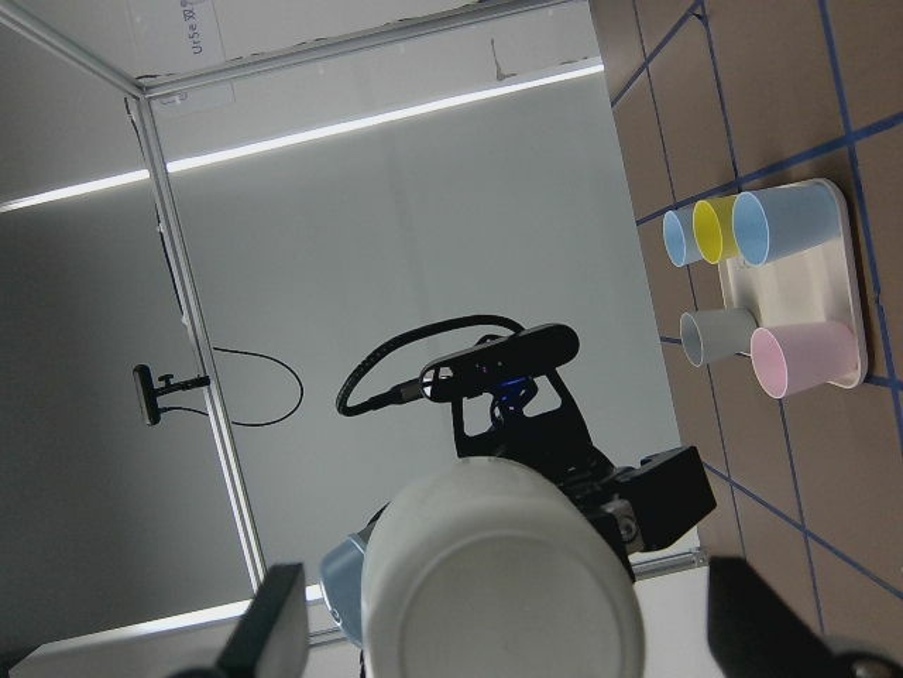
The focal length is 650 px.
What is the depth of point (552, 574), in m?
0.150
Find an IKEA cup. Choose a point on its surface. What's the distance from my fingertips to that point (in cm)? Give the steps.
Where the fingertips would meet: pixel (503, 580), depth ≈ 16.0 cm
IKEA cup: pixel (804, 356), depth ≈ 65.3 cm
Ahead = object depth - fingertip depth = 65.3 - 16.0 = 49.3 cm
Right of the fingertips ≈ 33.5 cm
Down from the fingertips ≈ -3.8 cm
Straight-line distance = sqrt(ahead^2 + right^2 + down^2) = sqrt(49.3^2 + 33.5^2 + (-3.8)^2) = 59.7 cm
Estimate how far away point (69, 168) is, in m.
2.254
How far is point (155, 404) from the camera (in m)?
1.276
